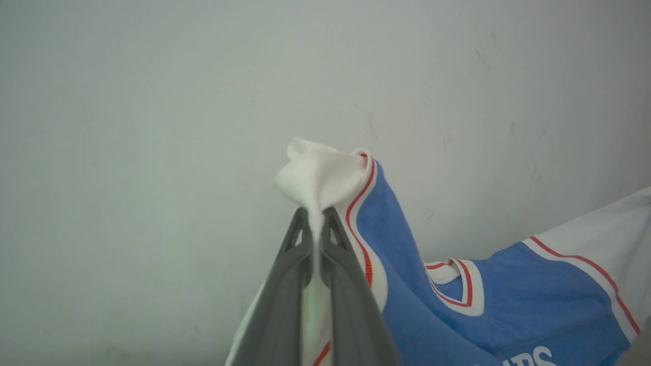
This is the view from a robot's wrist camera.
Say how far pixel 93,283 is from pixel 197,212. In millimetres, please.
Around 140 millimeters.

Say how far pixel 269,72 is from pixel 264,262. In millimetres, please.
Around 210 millimeters.

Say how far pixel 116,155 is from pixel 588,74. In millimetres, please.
Around 565 millimeters.

